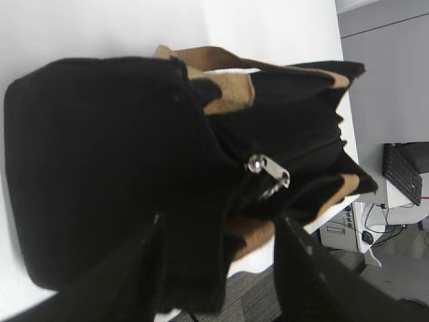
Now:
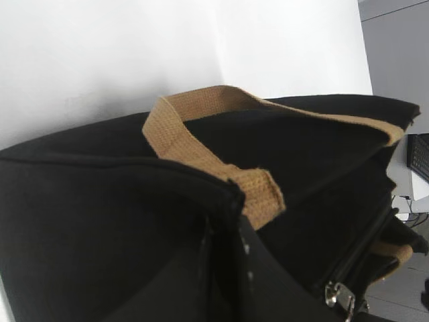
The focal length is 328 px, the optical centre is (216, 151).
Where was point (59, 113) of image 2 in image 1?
[87, 56]
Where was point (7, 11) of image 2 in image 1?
out of view
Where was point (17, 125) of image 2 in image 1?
[55, 59]
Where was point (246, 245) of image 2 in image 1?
on the gripper
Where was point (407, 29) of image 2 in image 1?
[386, 45]
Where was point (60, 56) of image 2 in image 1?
[92, 10]
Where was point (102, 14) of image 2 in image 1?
out of view
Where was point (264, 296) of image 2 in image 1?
on the gripper
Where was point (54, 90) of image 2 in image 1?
[85, 37]
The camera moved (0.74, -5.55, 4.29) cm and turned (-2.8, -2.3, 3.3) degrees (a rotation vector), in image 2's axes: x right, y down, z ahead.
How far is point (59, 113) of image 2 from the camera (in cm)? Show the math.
Same point in image 1: (87, 56)
Lens distortion: small
With the camera's turn undone = (87, 56) rotated by (2.8, 2.3, -3.3) degrees = (95, 47)
Disparity in y = 47 − 113 = -66 px
Pixels from centre = 47 − 151 = -104 px
Depth = (focal length × move down − pixels from centre × move ahead) ÷ disparity = (328 × (-5.55) − (-104) × 4.29) ÷ (-66) = (-1820.4 − (-446.16)) ÷ (-66) = -1374.24 ÷ (-66) = 20.8 cm
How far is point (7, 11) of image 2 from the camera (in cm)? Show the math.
Same point in image 1: out of view, so can't triangulate
Estimated depth ≈ 19.1 cm
